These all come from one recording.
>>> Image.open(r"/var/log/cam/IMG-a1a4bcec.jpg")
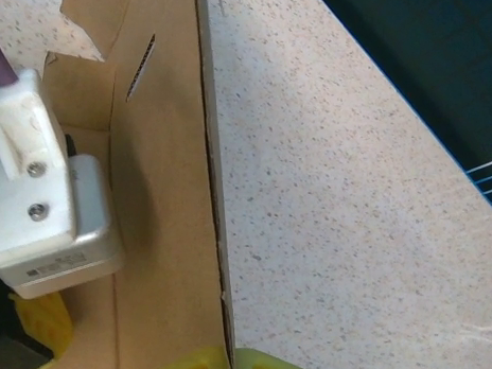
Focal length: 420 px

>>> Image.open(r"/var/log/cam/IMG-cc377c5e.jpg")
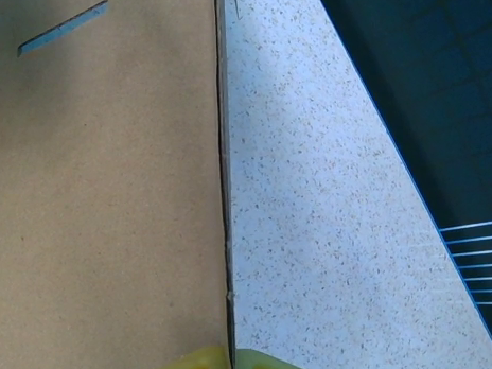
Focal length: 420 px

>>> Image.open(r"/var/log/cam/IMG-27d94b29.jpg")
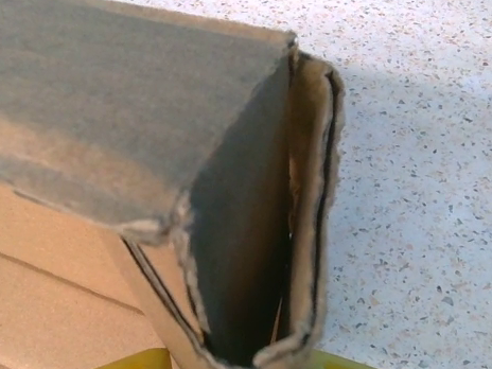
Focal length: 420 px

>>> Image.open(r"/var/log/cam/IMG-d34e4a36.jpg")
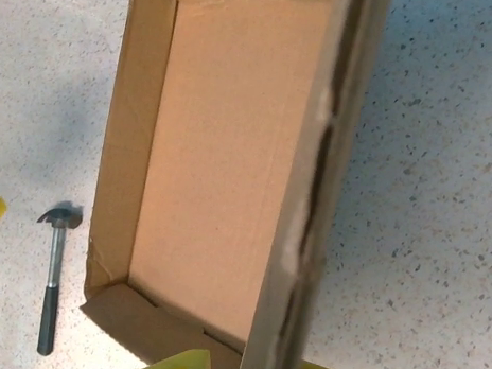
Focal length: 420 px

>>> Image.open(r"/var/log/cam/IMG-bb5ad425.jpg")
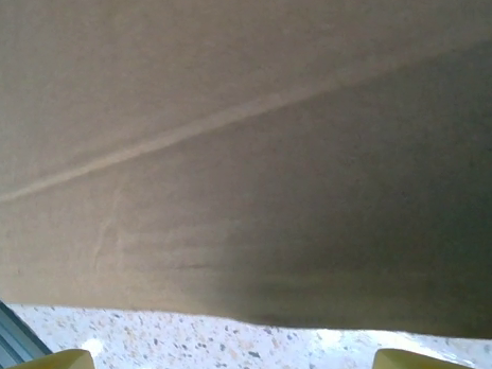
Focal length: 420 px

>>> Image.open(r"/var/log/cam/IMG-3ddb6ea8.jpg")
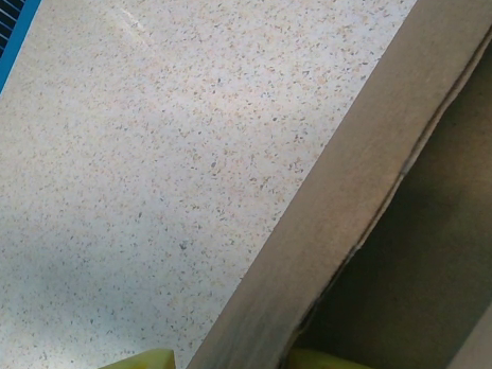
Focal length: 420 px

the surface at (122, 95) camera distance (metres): 0.45
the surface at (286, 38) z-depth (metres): 0.36
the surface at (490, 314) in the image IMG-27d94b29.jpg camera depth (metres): 0.21
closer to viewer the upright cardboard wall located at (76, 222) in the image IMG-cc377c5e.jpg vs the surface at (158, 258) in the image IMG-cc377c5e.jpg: surface at (158, 258) in the image IMG-cc377c5e.jpg
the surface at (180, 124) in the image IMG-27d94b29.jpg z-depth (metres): 0.07
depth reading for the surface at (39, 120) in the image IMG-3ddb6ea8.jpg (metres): 0.53
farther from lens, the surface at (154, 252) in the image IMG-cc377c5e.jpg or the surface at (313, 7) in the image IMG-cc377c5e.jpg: surface at (313, 7) in the image IMG-cc377c5e.jpg
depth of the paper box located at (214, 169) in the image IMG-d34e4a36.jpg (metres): 0.33
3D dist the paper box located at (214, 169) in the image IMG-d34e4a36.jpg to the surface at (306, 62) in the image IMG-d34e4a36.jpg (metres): 0.10
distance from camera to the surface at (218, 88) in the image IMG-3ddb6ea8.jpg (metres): 0.38
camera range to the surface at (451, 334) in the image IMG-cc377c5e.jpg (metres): 0.45
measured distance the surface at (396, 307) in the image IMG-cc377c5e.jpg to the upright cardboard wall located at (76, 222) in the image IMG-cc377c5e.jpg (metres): 0.35
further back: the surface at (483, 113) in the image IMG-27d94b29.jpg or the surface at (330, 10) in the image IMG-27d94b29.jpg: surface at (330, 10) in the image IMG-27d94b29.jpg
